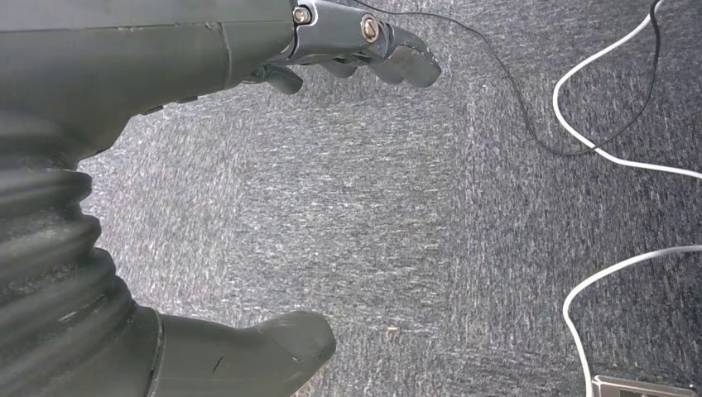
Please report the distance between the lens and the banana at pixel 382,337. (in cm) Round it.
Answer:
I'd need a view that shows the banana, and this one doesn't.
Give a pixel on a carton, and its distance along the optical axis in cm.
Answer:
I can't see the carton here.
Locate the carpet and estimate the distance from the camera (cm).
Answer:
396,247, 64 centimeters
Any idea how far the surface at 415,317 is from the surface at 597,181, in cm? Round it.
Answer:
~35 centimeters
